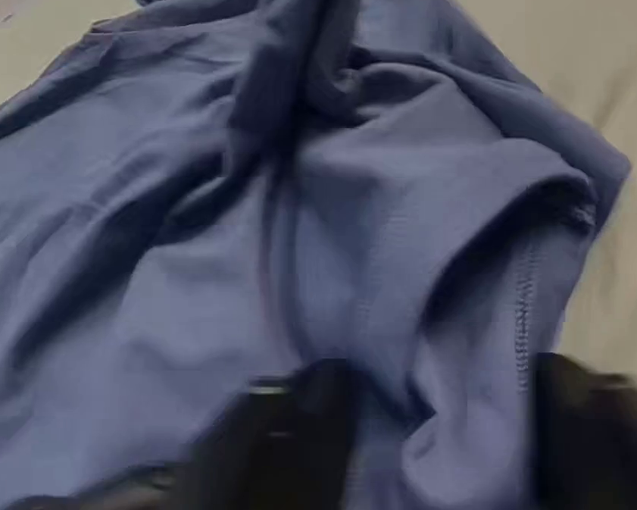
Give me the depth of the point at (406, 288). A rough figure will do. 10 cm.
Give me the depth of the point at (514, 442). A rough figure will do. 8 cm.
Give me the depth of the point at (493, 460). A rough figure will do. 8 cm.
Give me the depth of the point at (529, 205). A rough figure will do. 10 cm.
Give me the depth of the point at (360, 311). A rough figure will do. 11 cm.
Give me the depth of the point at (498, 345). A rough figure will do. 9 cm.
